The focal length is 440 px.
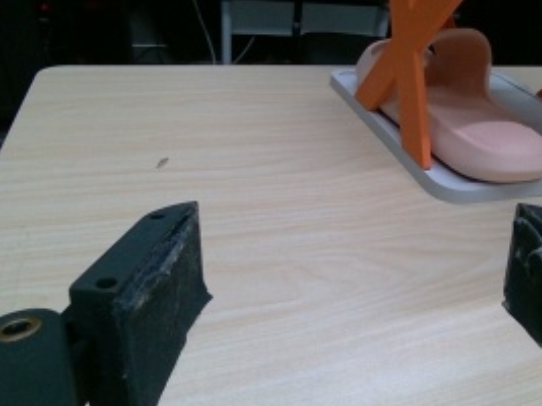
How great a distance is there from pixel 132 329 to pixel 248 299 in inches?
6.51

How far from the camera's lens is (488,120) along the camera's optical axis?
344 millimetres

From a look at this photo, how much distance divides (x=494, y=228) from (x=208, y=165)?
213 mm

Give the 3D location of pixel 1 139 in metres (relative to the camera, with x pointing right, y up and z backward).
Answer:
(-0.832, 0.198, -1.463)

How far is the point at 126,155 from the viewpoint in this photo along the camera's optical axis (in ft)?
1.143

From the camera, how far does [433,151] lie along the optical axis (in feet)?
1.114

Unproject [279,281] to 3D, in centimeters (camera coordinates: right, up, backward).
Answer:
(0.5, -4.3, -24.4)

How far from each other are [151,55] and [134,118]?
6.606ft

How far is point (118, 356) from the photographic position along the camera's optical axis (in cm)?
7.0

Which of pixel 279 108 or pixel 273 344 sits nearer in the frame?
pixel 273 344

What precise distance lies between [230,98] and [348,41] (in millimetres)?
1050

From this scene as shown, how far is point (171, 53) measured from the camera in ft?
7.259

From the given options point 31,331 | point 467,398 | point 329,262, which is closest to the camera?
point 31,331

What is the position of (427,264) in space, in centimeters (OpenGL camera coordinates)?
(9.5, -3.8, -25.9)

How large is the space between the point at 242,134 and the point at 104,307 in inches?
12.84

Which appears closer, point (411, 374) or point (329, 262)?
point (411, 374)

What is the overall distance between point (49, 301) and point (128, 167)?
0.130m

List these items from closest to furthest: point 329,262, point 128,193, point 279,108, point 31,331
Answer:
1. point 31,331
2. point 329,262
3. point 128,193
4. point 279,108

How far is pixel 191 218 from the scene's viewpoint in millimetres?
96

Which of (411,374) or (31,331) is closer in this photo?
(31,331)

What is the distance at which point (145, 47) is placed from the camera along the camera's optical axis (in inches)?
89.23

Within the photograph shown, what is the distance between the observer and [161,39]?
87.41 inches

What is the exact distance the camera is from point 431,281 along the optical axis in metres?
0.247
